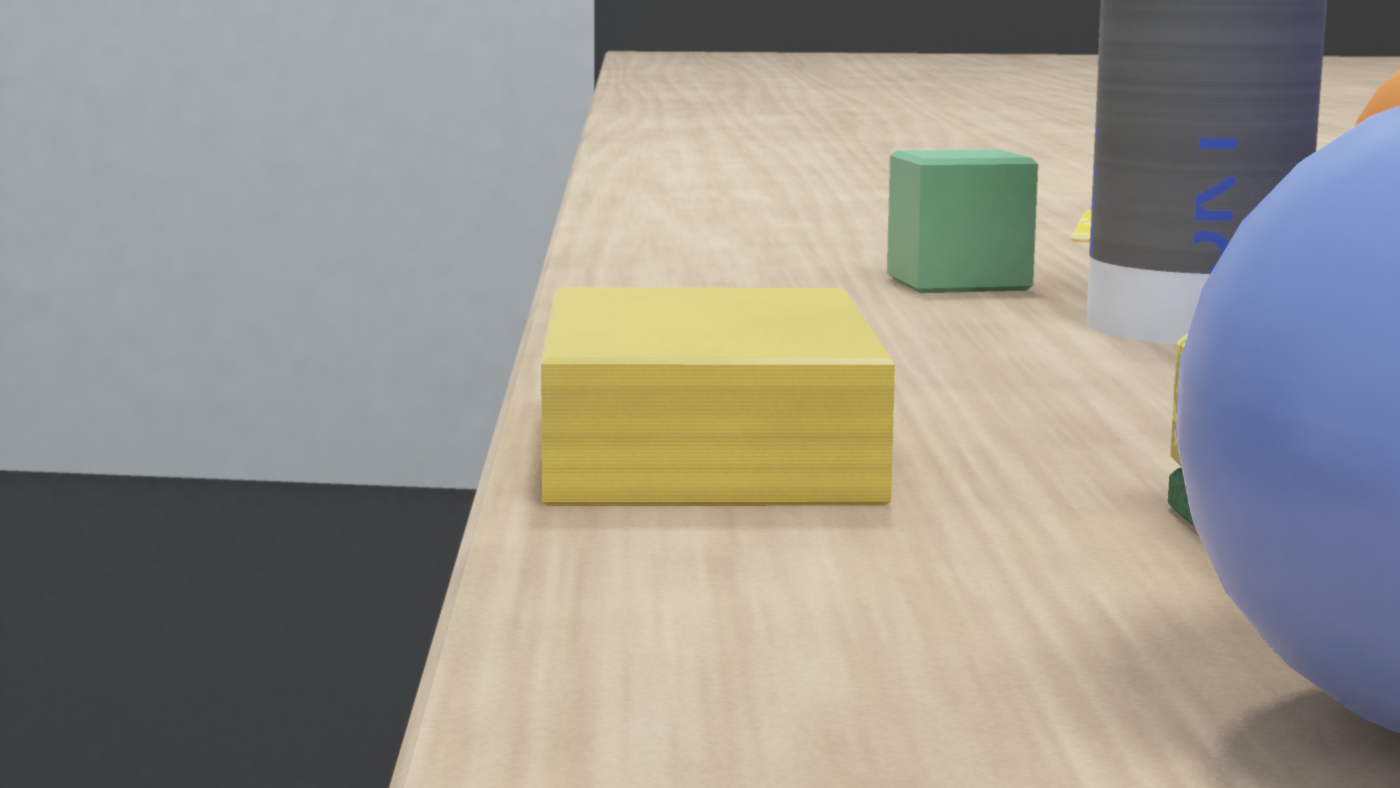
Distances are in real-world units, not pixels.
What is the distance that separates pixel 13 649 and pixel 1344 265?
2660 mm

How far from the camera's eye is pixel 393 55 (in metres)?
3.339

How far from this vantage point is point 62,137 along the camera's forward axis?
3436 mm

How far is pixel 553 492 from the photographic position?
0.296 metres

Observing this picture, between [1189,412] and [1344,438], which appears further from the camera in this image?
[1189,412]

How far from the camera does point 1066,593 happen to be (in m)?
0.259

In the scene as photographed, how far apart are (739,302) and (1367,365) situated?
0.556ft

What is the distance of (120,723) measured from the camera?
239.9 centimetres

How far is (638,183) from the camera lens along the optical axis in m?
0.728

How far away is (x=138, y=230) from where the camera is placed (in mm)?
3453

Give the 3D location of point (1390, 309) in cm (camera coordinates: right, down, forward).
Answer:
(6.0, -0.7, 18.1)

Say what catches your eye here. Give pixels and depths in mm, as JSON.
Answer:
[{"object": "box", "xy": [714, 399], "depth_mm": 295}]

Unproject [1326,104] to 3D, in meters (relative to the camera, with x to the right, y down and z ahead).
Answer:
(0.356, -0.164, 1.173)

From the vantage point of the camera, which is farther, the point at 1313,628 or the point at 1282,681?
the point at 1282,681

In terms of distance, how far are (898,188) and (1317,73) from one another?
11.1cm

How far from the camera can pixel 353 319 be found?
135.34 inches

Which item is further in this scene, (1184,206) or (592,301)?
(1184,206)

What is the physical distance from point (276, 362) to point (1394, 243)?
3377mm
